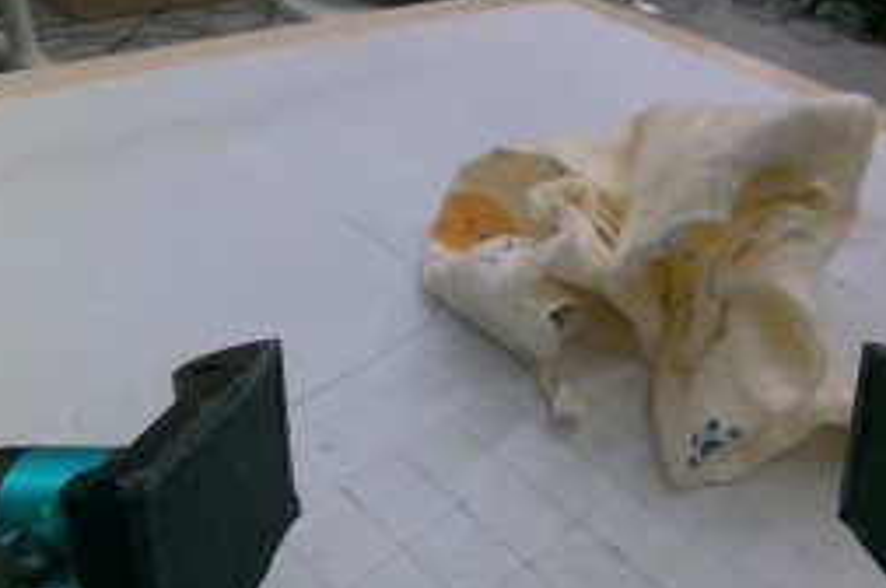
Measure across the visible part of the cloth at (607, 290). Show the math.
Real size: about 12.2 cm
Edge pixels: (428, 290), (821, 290)
Apparent size = 821 - 428 = 393 px
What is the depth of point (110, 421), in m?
0.20
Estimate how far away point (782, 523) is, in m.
0.21
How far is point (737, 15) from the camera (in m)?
2.98
